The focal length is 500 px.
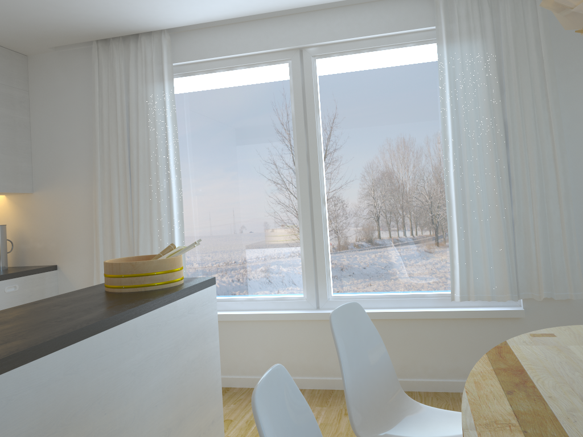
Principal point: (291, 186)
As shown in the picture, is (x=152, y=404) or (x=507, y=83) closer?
(x=152, y=404)

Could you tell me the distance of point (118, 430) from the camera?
175 centimetres

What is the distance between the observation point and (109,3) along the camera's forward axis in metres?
3.30

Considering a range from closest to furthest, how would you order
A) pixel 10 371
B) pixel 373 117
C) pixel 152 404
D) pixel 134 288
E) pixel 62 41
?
pixel 10 371
pixel 152 404
pixel 134 288
pixel 373 117
pixel 62 41

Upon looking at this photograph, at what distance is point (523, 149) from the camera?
321 cm

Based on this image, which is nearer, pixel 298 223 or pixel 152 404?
pixel 152 404

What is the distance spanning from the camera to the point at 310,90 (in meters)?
3.70

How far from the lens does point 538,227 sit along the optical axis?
3.15m

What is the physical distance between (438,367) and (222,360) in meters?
1.54

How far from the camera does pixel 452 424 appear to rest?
1844 millimetres

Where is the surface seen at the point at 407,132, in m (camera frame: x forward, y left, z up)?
(3.56, -0.82, 0.38)

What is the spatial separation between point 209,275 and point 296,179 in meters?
1.01

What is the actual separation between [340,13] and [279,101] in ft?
2.51

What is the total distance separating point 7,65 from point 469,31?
3500 millimetres

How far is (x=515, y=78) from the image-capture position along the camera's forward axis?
3.24 m

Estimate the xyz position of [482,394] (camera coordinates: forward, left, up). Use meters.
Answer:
(1.42, -0.54, -0.59)

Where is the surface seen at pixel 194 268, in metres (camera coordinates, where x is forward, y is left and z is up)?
(3.91, 0.75, -0.64)

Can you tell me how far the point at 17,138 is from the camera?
13.3 feet

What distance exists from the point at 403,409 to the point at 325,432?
3.53 ft

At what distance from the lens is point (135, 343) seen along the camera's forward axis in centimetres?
189

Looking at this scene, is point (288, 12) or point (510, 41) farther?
point (288, 12)

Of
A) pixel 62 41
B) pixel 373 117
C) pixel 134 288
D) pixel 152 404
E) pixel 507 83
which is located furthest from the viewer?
pixel 62 41

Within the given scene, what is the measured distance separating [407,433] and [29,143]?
371 cm
